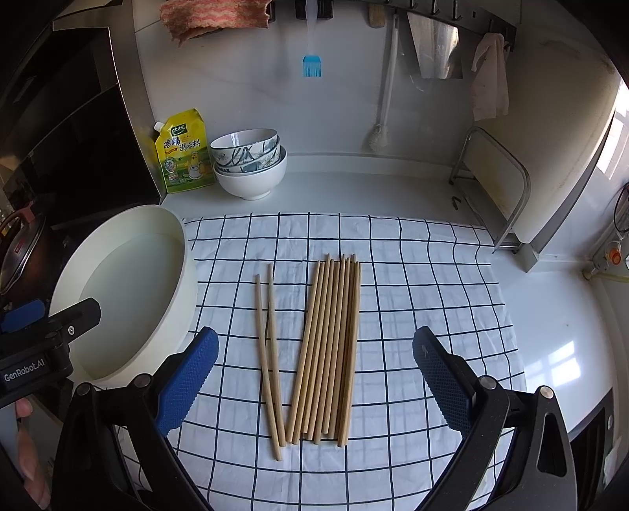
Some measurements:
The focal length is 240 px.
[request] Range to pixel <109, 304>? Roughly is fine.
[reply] 26 centimeters
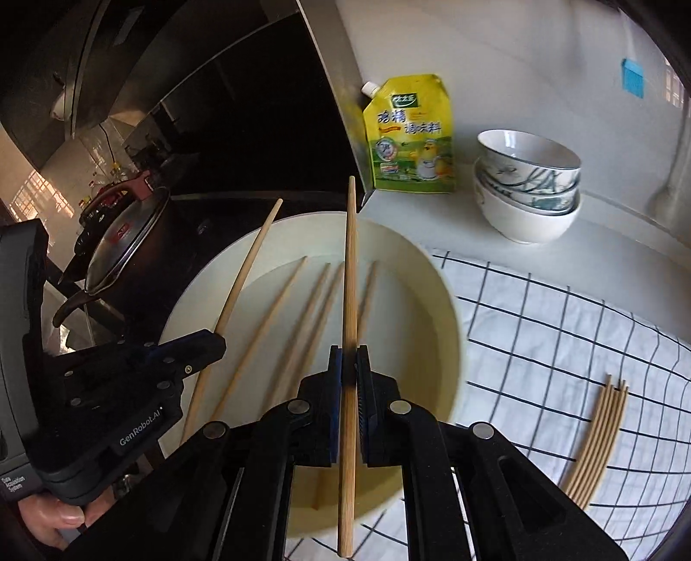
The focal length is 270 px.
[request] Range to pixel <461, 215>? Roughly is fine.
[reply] 32 centimeters
